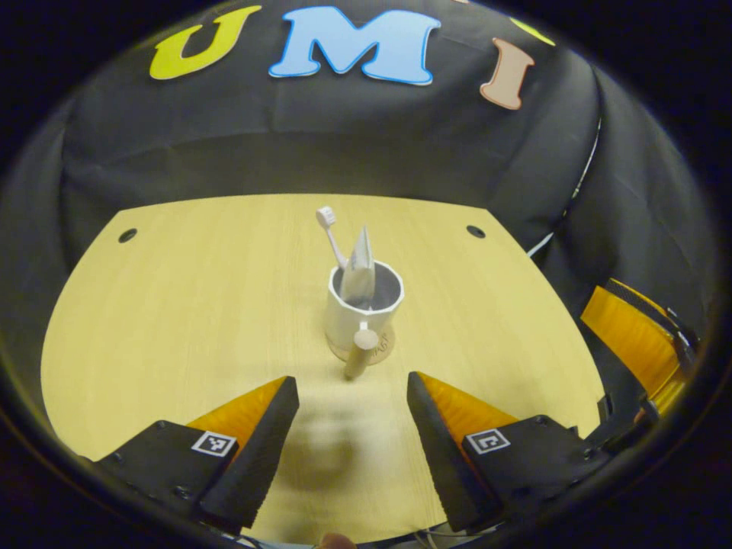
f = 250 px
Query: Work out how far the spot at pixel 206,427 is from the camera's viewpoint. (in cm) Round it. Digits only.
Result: 7
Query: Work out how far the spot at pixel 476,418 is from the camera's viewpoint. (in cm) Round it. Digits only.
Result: 9
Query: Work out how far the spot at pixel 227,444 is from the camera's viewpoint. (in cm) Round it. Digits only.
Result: 6
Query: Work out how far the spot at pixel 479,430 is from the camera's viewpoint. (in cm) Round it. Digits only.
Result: 8
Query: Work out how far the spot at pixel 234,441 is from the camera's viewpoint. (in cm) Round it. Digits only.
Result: 6
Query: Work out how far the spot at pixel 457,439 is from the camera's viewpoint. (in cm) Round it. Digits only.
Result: 7
